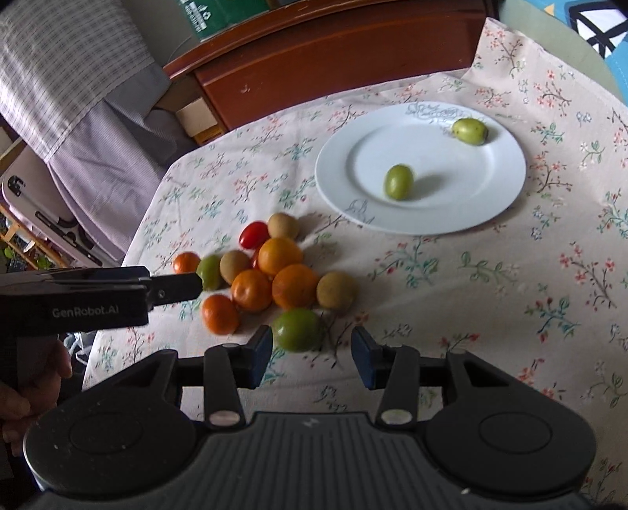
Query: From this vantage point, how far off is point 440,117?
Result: About 275 mm
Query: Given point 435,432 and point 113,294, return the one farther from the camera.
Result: Point 113,294
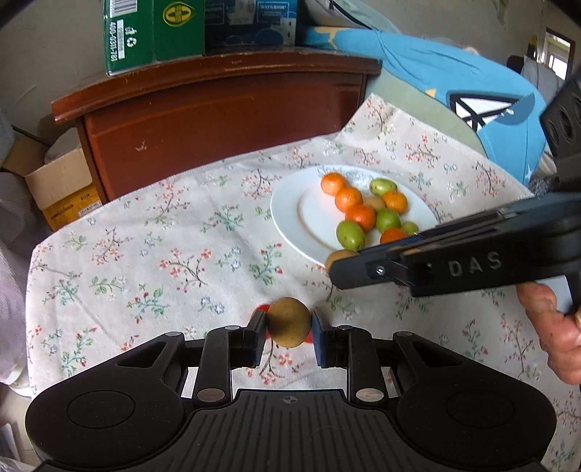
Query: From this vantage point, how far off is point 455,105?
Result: About 298 mm
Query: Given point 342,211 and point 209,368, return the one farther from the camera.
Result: Point 342,211
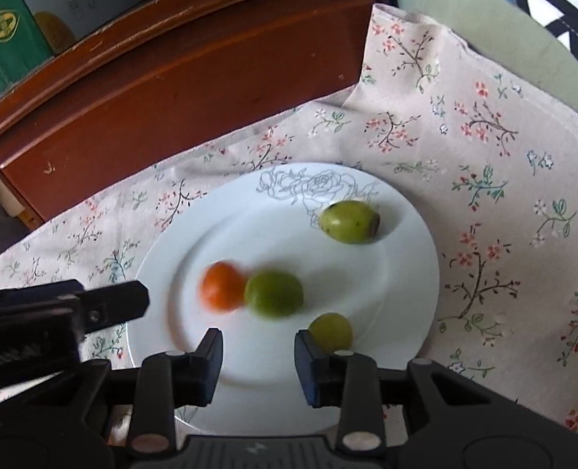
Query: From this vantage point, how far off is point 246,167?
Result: About 324 mm
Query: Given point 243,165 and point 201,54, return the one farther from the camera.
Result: Point 243,165
